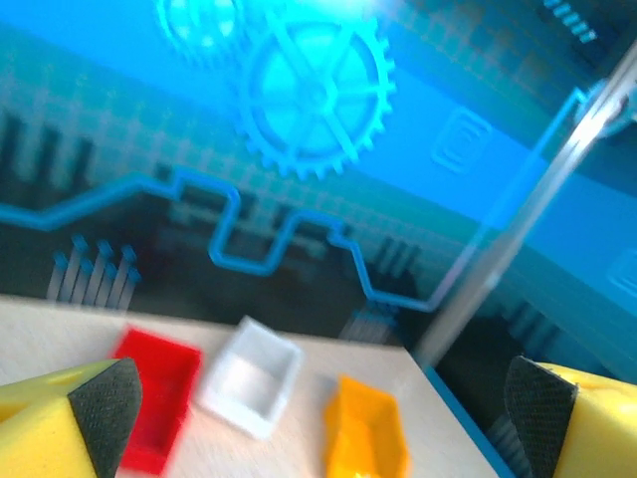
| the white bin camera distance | 68.3cm |
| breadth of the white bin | 13.3cm |
